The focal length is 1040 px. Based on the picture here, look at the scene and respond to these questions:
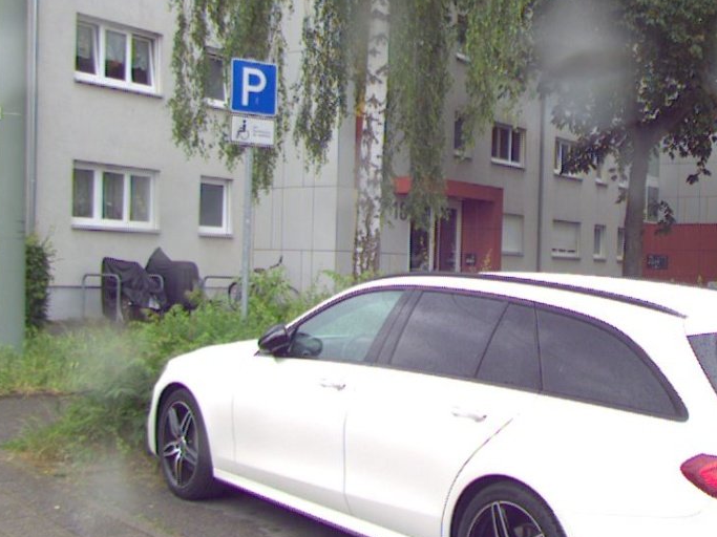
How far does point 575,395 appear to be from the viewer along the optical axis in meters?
4.12

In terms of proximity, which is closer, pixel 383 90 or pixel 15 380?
pixel 15 380

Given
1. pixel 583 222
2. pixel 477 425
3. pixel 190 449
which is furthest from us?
pixel 583 222

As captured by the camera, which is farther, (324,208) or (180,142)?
(324,208)

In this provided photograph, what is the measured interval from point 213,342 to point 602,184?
3175cm

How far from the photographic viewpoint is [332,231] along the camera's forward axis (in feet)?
72.2

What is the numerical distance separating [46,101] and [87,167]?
1.51 metres

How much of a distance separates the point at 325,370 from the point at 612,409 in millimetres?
1823

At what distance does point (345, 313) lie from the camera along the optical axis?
5580mm

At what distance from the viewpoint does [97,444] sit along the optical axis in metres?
7.34

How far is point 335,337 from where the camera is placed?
5493 millimetres

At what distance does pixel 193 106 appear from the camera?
12.5 m

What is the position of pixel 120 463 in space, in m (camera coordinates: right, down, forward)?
(-1.60, 1.27, 7.21)

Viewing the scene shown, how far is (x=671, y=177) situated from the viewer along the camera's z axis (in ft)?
135

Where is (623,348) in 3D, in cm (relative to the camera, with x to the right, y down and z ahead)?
(106, 31, 410)

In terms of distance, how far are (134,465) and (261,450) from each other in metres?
1.76

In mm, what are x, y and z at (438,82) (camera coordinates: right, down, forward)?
(1193, -2638, 15381)

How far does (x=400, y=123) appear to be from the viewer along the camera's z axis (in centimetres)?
1527

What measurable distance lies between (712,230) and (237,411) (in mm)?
34678

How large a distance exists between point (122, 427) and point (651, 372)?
180 inches

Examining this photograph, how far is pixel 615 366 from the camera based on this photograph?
4.14m

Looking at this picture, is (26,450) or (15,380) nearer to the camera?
(26,450)

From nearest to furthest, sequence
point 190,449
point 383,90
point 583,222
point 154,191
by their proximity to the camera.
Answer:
point 190,449 → point 383,90 → point 154,191 → point 583,222
